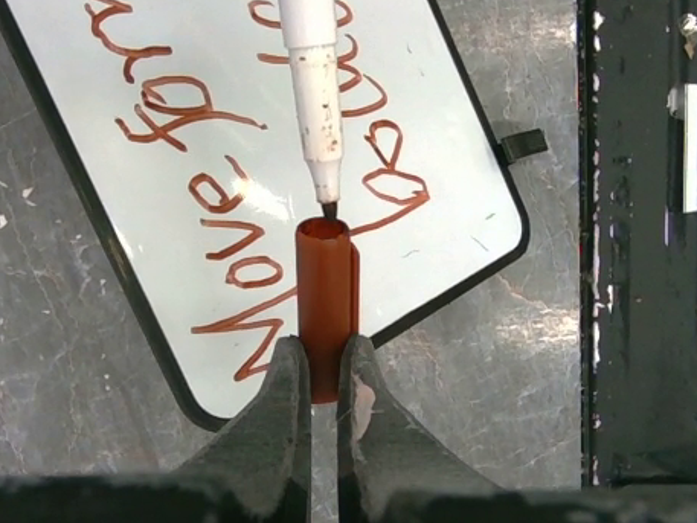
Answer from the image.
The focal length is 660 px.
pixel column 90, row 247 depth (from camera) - 405 mm
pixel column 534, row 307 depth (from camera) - 384 mm
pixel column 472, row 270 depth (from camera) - 328 mm
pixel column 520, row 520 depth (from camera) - 33 mm
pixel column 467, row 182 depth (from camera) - 337 mm
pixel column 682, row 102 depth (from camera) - 364 mm
